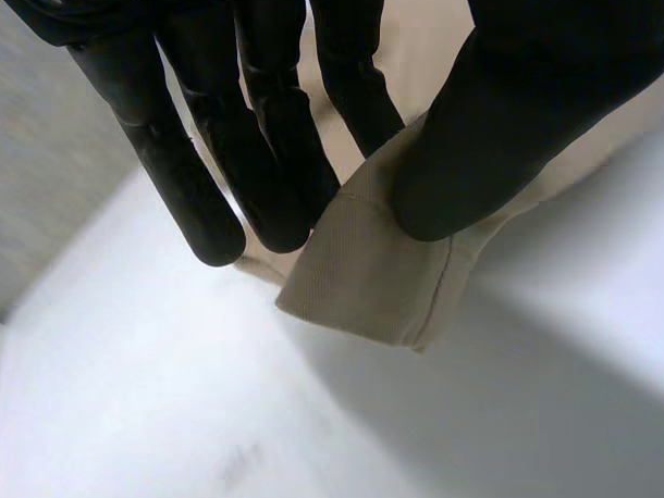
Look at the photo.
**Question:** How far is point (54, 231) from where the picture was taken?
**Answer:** 25.1 inches

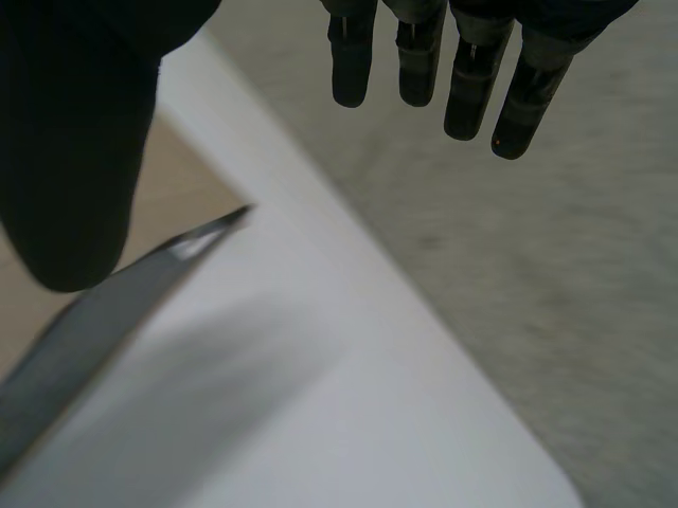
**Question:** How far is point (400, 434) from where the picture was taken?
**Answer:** 15.8 inches

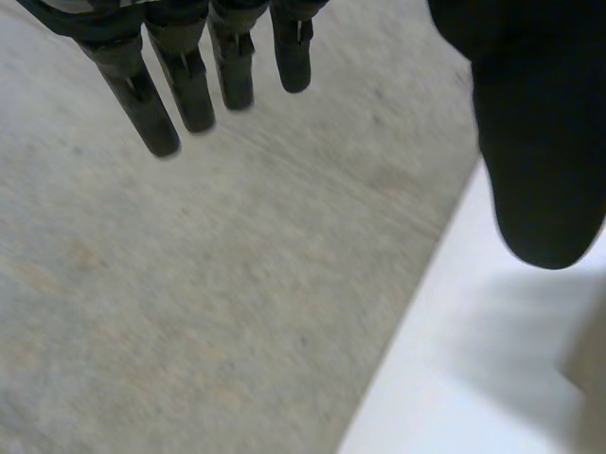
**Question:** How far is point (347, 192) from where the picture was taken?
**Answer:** 19.5 inches

